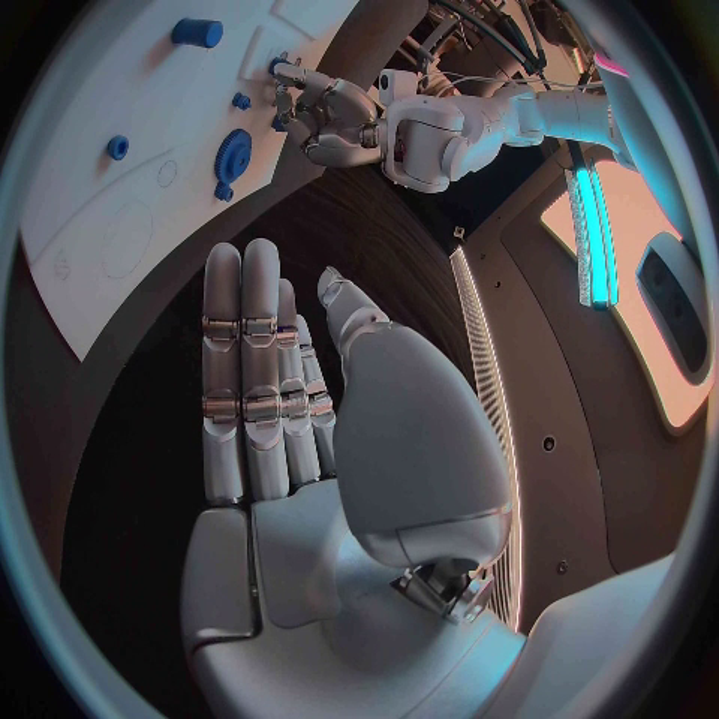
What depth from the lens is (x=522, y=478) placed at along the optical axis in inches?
35.79

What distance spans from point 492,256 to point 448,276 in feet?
1.857

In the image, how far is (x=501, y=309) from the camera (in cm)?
156.7

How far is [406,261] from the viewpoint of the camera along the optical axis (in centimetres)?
151.0

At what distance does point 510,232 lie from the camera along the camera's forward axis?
175.8cm

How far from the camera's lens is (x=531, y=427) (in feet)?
3.261

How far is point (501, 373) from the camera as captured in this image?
53.16 inches

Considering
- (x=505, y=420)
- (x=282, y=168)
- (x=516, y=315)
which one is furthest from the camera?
(x=516, y=315)

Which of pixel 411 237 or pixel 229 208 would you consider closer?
pixel 229 208

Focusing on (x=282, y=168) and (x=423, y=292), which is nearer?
(x=282, y=168)

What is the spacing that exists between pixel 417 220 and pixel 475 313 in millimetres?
1276

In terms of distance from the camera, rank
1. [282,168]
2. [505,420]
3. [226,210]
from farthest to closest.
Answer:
[505,420], [282,168], [226,210]

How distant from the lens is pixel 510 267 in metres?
1.621

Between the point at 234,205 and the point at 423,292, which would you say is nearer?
the point at 234,205

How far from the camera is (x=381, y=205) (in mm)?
1748

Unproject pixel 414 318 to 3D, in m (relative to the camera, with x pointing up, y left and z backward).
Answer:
(0.201, -0.372, -1.201)

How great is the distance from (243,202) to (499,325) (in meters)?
1.944

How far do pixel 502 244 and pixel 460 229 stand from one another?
796 mm

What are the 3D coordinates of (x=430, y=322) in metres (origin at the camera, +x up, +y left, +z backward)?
(0.200, -0.528, -1.321)

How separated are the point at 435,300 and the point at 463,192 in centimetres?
176.0

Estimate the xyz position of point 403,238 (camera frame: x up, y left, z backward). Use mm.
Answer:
(887, -461, -1708)

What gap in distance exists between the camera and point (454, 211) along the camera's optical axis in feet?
7.697

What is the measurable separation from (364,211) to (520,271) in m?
1.546
